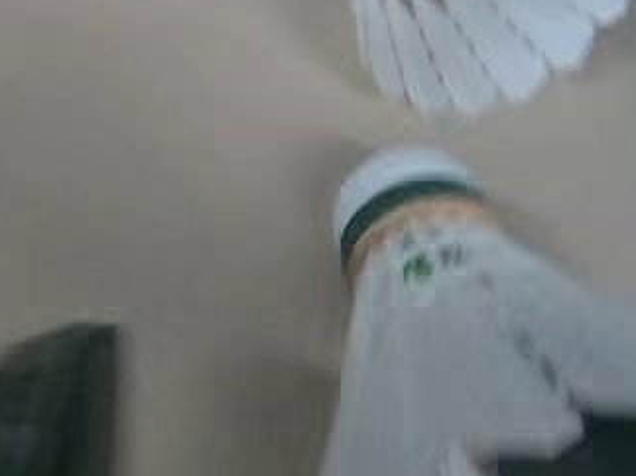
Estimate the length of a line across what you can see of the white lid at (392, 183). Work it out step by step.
Actual span ≈ 2.3 cm
Endpoints: (333, 211), (452, 156)
Span in pixels = √((452 - 333)² + (211 - 156)²) = 131 px
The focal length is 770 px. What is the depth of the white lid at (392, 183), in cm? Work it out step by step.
Distance = focal length · actual span / span in pixels = 770 · 2.3 / 131 = 13.5 cm
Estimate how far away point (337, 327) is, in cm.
12.1
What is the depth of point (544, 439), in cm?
7.9
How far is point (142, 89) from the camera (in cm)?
14.0
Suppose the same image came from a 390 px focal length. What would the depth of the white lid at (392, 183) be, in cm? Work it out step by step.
Distance = focal length · actual span / span in pixels = 390 · 2.3 / 131 = 6.8 cm
